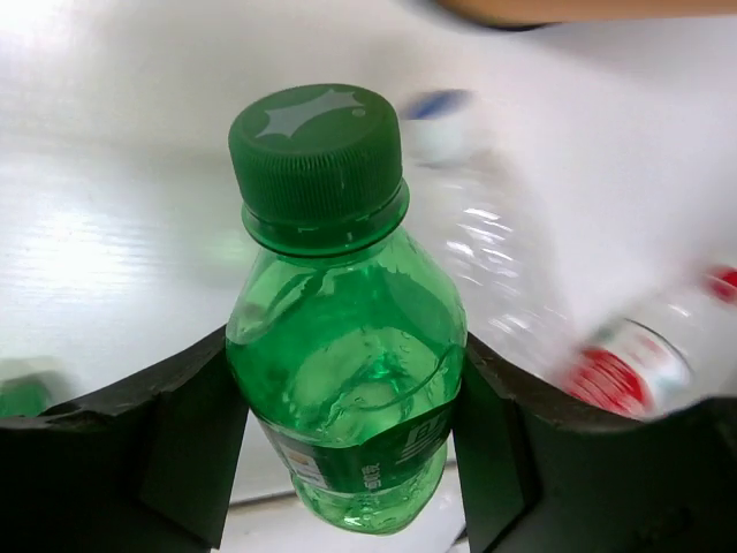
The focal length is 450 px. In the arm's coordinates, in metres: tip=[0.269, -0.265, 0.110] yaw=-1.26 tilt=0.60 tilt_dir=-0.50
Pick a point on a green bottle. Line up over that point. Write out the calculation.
Green bottle: at (347, 331)
Going straight down, the gripper lands at: (350, 331)
Gap right in the image ~ -0.018 m
Gap up in the image ~ 0.030 m
Image right, in the arm's axes = (cos(yaw), sin(yaw)) = (cos(-1.26), sin(-1.26)) = (0.306, -0.952)
Image up, in the arm's axes = (-sin(yaw), cos(yaw)) = (0.952, 0.306)
Move = gap right * image right + gap up * image up = -0.018 * (0.306, -0.952) + 0.030 * (0.952, 0.306) = (0.023, 0.026) m
New position = tip + move = (0.269, -0.265) + (0.023, 0.026) = (0.292, -0.239) m
Distance to move = sqrt(0.023**2 + 0.026**2) = 0.035 m
Already lined up (within 0.02 m)? 0.035 >= 0.02, so no
